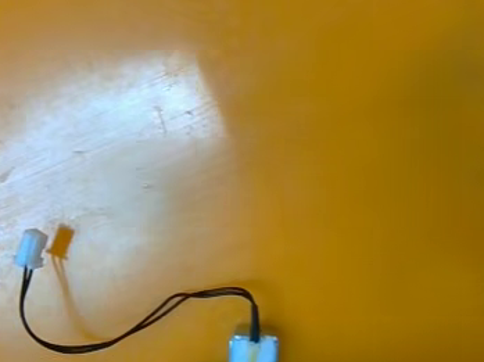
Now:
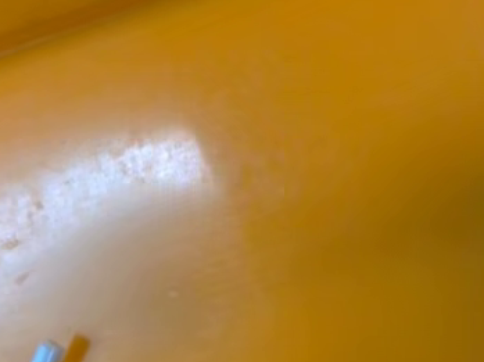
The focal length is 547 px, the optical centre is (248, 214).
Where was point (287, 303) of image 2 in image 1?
[251, 184]
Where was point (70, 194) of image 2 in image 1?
[41, 94]
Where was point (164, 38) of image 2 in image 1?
out of view
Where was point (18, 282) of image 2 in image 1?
[1, 179]
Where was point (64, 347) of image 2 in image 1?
[49, 236]
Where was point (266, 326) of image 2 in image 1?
[233, 207]
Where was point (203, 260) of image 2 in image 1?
[171, 149]
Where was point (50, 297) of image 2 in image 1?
[32, 191]
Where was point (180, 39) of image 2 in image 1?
out of view
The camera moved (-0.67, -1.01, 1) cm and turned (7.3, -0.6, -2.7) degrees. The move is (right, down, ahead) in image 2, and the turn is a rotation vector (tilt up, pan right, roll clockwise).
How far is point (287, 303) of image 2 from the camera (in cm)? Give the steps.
Same point in image 1: (251, 184)
Lens distortion: small
Corrected for the turn = (251, 184) rotated by (-7.3, 0.6, 2.7) degrees = (257, 254)
Shift in y = 254 − 303 = -49 px
Pixels from centre = 254 − 214 = 40 px
Depth = (focal length × move down − pixels from centre × move ahead) ÷ shift = (547 × (-1.01) − 40 × 1) ÷ (-49) = (-552.47 − 40) ÷ (-49) = -592.47 ÷ (-49) = 12.1 cm
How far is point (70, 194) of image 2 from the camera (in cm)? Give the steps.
Same point in image 1: (41, 94)
Lens distortion: small
Corrected for the turn = (41, 94) rotated by (-7.3, 0.6, 2.7) degrees = (56, 157)
Shift in y = 157 − 194 = -37 px
Pixels from centre = 157 − 214 = -57 px
Depth = (focal length × move down − pixels from centre × move ahead) ÷ shift = (547 × (-1.01) − (-57) × 1) ÷ (-37) = (-552.47 − (-57)) ÷ (-37) = -495.47 ÷ (-37) = 13.4 cm
